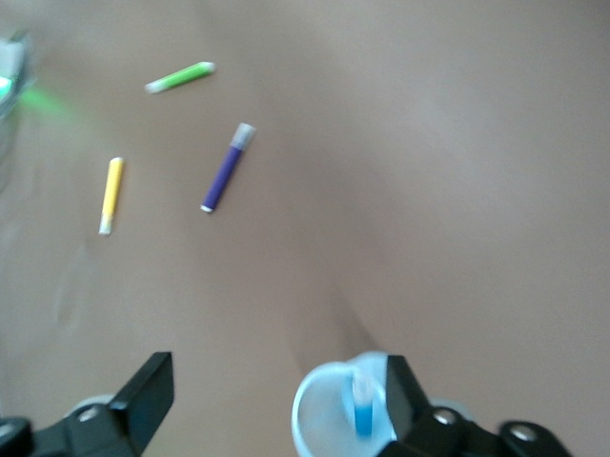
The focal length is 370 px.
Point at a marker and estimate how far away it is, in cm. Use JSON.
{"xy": [244, 133], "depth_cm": 50.1}
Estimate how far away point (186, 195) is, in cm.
54.3
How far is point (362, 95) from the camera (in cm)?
42.5
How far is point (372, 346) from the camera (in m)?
0.380
